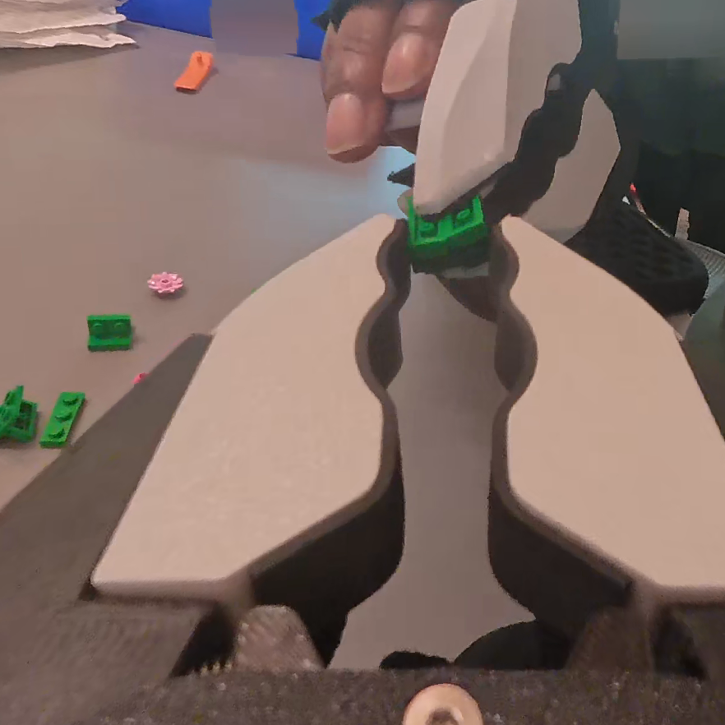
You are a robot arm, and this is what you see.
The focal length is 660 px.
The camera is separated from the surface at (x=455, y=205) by 134 millimetres.
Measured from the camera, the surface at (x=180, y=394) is 88 millimetres away.
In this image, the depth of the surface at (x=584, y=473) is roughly 74 millimetres.
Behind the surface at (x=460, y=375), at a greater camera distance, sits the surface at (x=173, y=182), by 99 millimetres.
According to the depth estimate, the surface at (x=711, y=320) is 331 millimetres from the camera.
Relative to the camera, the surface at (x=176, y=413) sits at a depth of 86 millimetres.
